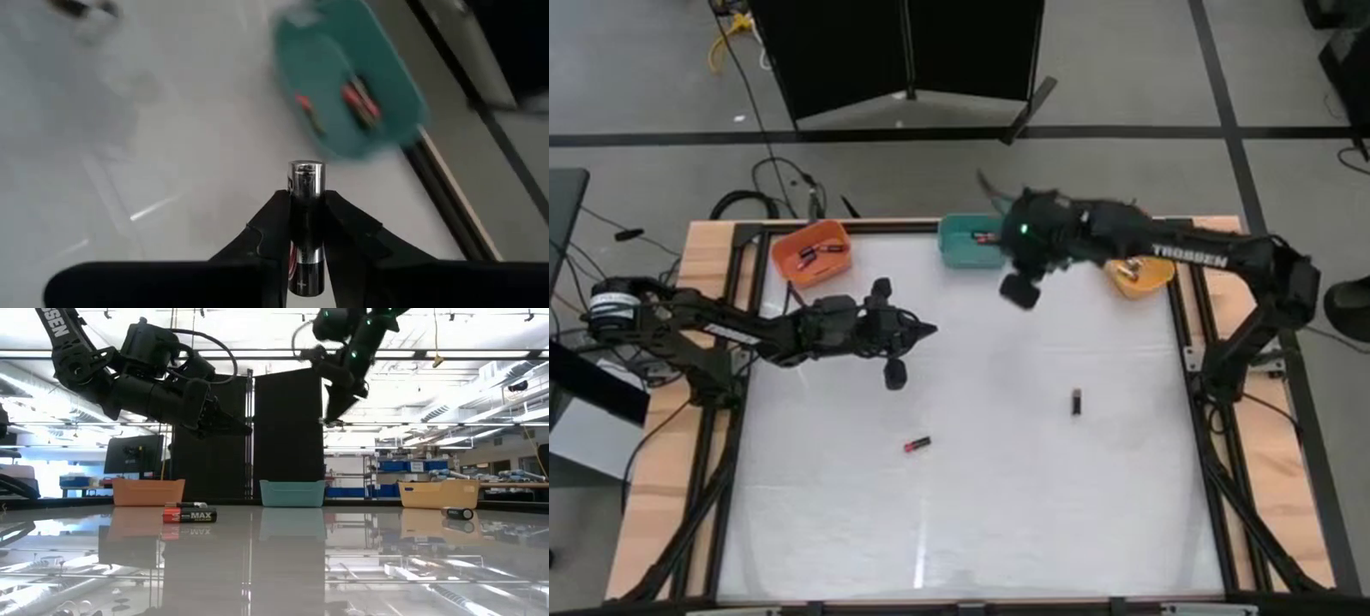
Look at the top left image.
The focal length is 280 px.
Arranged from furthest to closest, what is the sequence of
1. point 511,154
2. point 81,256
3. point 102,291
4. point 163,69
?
point 511,154 → point 163,69 → point 81,256 → point 102,291

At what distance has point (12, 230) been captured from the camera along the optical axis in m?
0.238

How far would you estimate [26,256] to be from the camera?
236 millimetres

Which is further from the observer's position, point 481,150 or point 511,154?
point 511,154

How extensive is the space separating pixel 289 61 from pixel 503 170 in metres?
1.305

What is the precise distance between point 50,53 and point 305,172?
0.310m

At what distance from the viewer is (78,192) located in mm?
251

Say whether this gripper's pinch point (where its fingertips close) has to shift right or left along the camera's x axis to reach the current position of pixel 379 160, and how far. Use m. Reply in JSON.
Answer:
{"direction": "right", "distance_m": 0.099}

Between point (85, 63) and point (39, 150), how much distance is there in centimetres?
9.4

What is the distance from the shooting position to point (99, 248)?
246 mm

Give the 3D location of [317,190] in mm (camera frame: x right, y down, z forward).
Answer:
(14, 11, 93)

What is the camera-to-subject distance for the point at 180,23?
0.294 m

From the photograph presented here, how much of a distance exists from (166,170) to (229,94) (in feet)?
0.325

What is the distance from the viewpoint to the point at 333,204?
90 mm

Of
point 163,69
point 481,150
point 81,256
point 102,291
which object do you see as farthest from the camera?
point 481,150

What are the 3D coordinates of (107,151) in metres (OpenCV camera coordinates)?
(-0.159, -0.004, 0.261)

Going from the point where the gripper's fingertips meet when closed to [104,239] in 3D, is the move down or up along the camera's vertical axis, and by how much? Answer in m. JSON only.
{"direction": "down", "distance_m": 0.056}

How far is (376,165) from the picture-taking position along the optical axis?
29.9cm

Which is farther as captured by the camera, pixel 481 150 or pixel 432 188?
pixel 481 150

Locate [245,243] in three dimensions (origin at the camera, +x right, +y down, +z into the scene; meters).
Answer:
(-0.008, 0.021, 0.066)

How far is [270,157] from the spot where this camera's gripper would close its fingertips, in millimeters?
176

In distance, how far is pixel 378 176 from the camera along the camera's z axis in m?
0.297

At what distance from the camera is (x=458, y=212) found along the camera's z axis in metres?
0.289

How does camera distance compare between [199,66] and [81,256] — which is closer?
[81,256]

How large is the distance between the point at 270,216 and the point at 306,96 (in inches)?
9.18

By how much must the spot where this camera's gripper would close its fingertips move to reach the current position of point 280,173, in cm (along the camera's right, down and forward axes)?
(-0.6, -0.1, 17.3)

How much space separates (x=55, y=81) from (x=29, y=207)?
0.394 ft
